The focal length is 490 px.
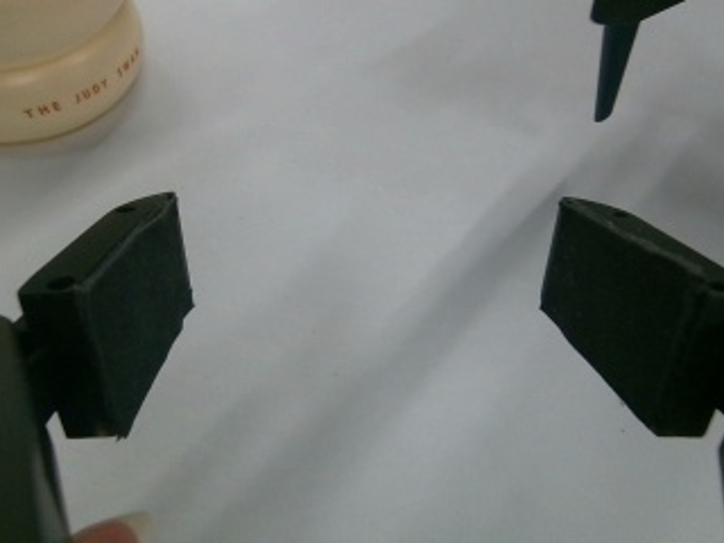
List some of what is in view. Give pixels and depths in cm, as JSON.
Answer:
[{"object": "cup", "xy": [7, 69], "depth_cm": 15.4}]

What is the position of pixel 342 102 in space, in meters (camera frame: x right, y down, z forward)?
(-0.009, -0.081, 0.234)

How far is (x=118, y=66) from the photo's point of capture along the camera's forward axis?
0.184 m

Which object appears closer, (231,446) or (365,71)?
(231,446)

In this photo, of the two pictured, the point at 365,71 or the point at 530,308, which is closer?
the point at 530,308

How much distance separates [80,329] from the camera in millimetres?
70

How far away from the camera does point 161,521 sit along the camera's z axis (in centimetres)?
13.3

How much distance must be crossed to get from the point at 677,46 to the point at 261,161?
30.1cm

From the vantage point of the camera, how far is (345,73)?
0.805 ft

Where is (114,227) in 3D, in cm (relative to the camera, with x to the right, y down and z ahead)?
(-4.4, -0.8, 8.6)

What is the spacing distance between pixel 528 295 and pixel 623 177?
100 mm

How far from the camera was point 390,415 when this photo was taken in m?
0.164

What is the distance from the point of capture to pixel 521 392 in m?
0.179

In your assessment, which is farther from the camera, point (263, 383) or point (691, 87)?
point (691, 87)

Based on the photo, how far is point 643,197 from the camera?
0.249 m

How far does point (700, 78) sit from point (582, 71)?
8.8 centimetres

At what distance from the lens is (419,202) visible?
214mm

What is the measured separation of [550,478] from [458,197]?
0.117 m
